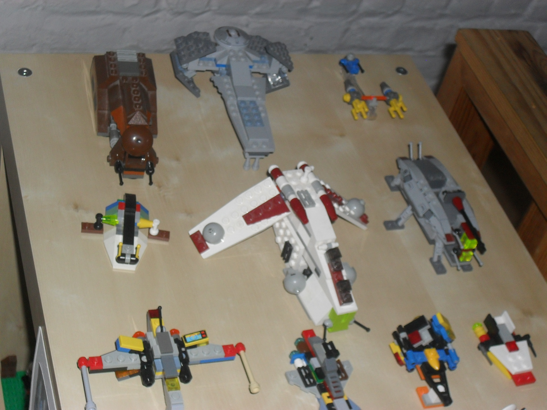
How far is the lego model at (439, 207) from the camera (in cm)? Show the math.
Edge pixels: (391, 176), (481, 265)
Physical size ≈ 10.1 cm
Apparent size = sqrt((481 - 391)^2 + (265 - 176)^2) = 127 px
Focal length ≈ 1040 px
Depth = focal length * physical size / apparent size = 1040 * 10.1 / 127 = 82.7 cm
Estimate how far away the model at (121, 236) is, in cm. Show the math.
Edge pixels: (96, 215), (138, 263)
Physical size ≈ 4.6 cm
Apparent size = sqrt((138 - 96)^2 + (263 - 215)^2) = 64 px
Depth = focal length * physical size / apparent size = 1040 * 4.6 / 64 = 74.8 cm
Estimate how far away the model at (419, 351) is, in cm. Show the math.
Edge pixels: (412, 320), (450, 404)
Physical size ≈ 6.4 cm
Apparent size = sqrt((450 - 412)^2 + (404 - 320)^2) = 92 px
Depth = focal length * physical size / apparent size = 1040 * 6.4 / 92 = 72.3 cm
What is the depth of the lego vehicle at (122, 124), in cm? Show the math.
Edge pixels: (108, 51), (121, 185)
Physical size ≈ 10.7 cm
Apparent size = sqrt((121 - 108)^2 + (185 - 51)^2) = 135 px
Depth = focal length * physical size / apparent size = 1040 * 10.7 / 135 = 82.4 cm
